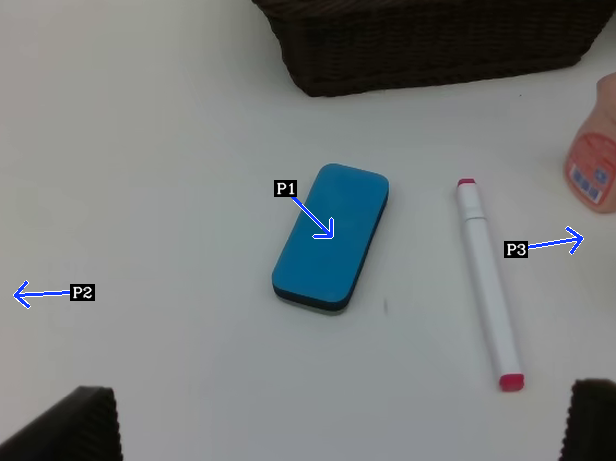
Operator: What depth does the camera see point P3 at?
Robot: 425 mm.
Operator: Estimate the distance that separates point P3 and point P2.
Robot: 352 mm.
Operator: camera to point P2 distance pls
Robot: 401 mm.
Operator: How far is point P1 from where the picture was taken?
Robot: 415 mm.
